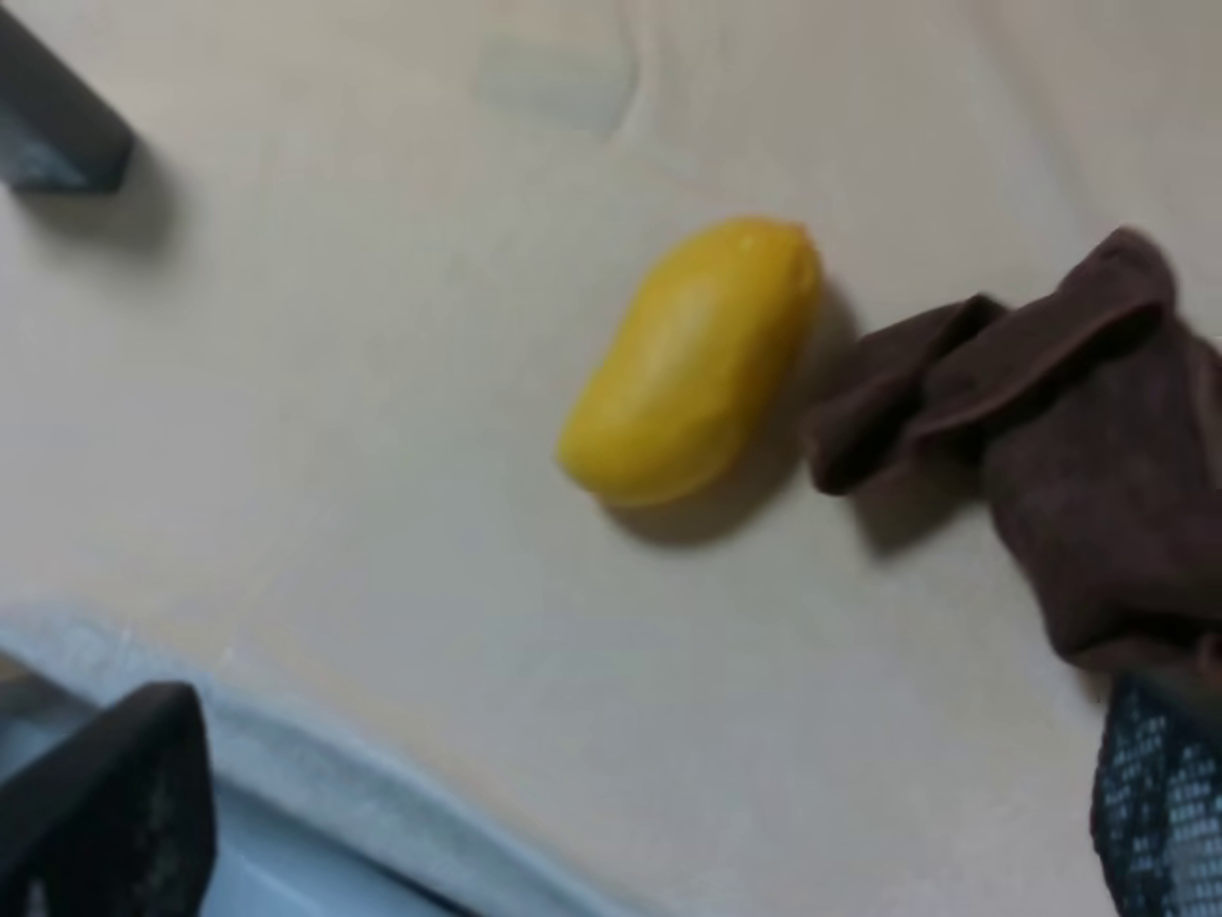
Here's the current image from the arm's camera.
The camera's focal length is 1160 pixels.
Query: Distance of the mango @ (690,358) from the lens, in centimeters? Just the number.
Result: 39.3
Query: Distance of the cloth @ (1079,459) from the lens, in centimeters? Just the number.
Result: 36.0
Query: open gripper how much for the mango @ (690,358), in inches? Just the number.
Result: 2.4
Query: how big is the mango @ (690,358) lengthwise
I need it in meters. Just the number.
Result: 0.116
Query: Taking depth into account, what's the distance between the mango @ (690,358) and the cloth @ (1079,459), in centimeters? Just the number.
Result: 12.7
